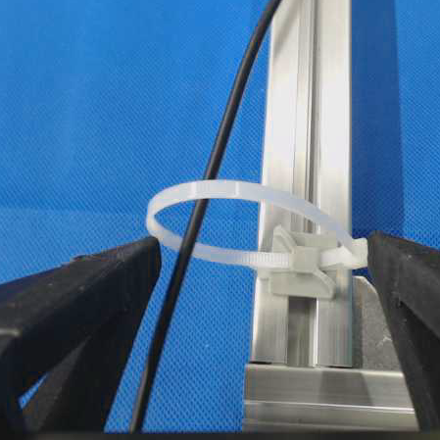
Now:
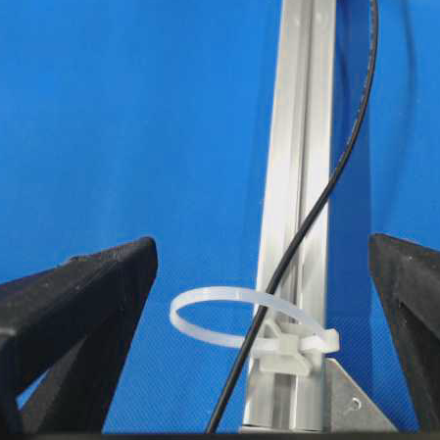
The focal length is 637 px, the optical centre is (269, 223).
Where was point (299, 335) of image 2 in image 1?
[319, 248]
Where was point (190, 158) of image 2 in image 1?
[174, 37]
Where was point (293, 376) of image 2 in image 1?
[312, 299]
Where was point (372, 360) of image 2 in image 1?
hidden
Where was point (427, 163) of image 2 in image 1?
out of view
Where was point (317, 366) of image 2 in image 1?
[343, 285]
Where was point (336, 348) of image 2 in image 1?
[368, 262]
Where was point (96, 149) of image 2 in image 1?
[57, 30]
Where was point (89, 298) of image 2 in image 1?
on the gripper
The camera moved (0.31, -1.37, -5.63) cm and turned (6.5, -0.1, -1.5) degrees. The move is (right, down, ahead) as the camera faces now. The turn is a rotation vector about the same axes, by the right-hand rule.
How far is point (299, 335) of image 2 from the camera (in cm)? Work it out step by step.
In image 1: (319, 248)
Lens distortion: small
Without the rotation = (319, 248) rotated by (-6.5, 0.1, 1.5) degrees = (319, 322)
Parallax in x = 319 - 299 = 20 px
Pixels from centre = 319 - 269 = 50 px
Depth = (focal length * move right - pixels from centre * move ahead) / parallax = (637 * 0.31 - 50 * (-5.63)) / 20 = (197.47 - (-281.5)) / 20 = 478.97 / 20 = 23.9 cm
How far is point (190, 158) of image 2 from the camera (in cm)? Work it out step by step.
In image 1: (174, 37)
Lens distortion: small
Without the rotation = (174, 37) rotated by (-6.5, 0.1, 1.5) degrees = (181, 111)
Parallax in y = 111 - 158 = -47 px
Pixels from centre = 111 - 223 = -112 px
Depth = (focal length * move down - pixels from centre * move ahead) / parallax = (637 * (-1.37) - (-112) * (-5.63)) / (-47) = (-872.69 - 630.56) / (-47) = -1503.25 / (-47) = 32.0 cm
